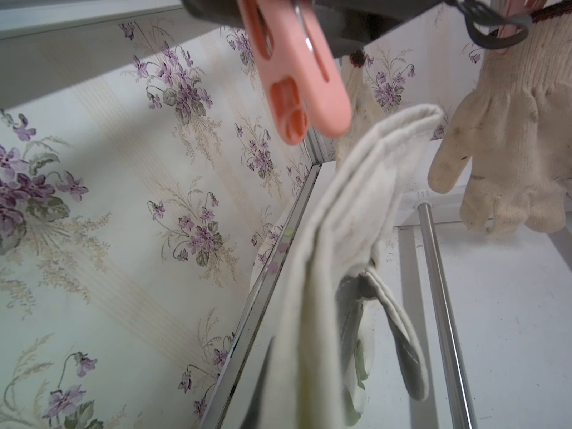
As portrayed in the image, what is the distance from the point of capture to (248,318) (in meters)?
0.384

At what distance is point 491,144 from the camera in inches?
9.02

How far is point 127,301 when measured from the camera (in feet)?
0.867

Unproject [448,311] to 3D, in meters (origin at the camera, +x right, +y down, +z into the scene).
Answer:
(0.164, 0.092, 0.242)

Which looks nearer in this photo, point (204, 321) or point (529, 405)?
point (529, 405)

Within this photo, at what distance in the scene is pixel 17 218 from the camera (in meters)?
0.198

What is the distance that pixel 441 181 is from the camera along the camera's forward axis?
0.913ft

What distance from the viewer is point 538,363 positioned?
21.2cm

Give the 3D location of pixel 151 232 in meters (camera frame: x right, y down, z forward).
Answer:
(-0.164, 0.021, 0.295)

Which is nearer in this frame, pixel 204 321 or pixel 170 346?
pixel 170 346

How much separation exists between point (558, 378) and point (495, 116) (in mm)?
217

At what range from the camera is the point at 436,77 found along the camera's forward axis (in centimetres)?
52.4

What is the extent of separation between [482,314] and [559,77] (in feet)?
0.696

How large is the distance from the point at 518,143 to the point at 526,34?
8.0 cm

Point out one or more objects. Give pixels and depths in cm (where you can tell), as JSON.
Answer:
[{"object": "pink clip", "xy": [293, 74], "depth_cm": 6.5}, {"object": "held canvas glove", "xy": [338, 241]}]

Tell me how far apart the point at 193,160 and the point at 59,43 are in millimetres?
172

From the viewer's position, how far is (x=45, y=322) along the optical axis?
0.207 m

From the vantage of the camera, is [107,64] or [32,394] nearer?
[32,394]
